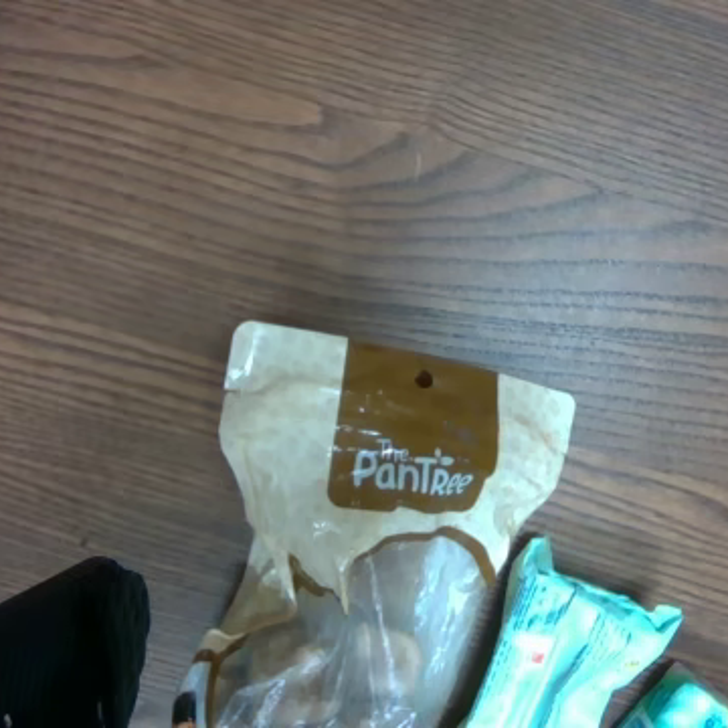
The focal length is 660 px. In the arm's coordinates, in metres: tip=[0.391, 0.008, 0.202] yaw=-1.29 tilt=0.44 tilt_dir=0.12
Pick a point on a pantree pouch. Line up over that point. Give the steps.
Pantree pouch: at (395, 447)
Where the gripper would land: (415, 445)
Offset right in the picture ~ -0.008 m
Offset up in the picture ~ -0.001 m
Picture right, in the arm's axes = (cos(yaw), sin(yaw)) = (cos(-1.29), sin(-1.29)) = (0.277, -0.961)
Picture up, in the arm's axes = (-sin(yaw), cos(yaw)) = (0.961, 0.277)
Move = offset right * picture right + offset up * picture up = -0.008 * (0.277, -0.961) + (-0.001) * (0.961, 0.277) = (-0.003, 0.007) m
Goal = tip + move = (0.391, 0.008) + (-0.003, 0.007) = (0.388, 0.015) m
Distance to move = sqrt((-0.003)**2 + 0.007**2) = 0.008 m
Lined up before the move (within 0.02 m)? 0.008 < 0.02, so yes
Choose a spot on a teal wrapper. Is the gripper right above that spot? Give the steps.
Teal wrapper: at (674, 698)
Where the gripper would land: (415, 445)
Offset right in the picture ~ 0.118 m
Offset up in the picture ~ -0.118 m
Picture right, in the arm's axes = (cos(yaw), sin(yaw)) = (cos(-1.29), sin(-1.29)) = (0.277, -0.961)
Picture up, in the arm's axes = (-sin(yaw), cos(yaw)) = (0.961, 0.277)
Move = offset right * picture right + offset up * picture up = 0.118 * (0.277, -0.961) + (-0.118) * (0.961, 0.277) = (-0.081, -0.146) m
Goal = tip + move = (0.391, 0.008) + (-0.081, -0.146) = (0.310, -0.138) m
Distance to move = sqrt((-0.081)**2 + (-0.146)**2) = 0.167 m
Lined up (within 0.02 m)? 0.167 >= 0.02, so no
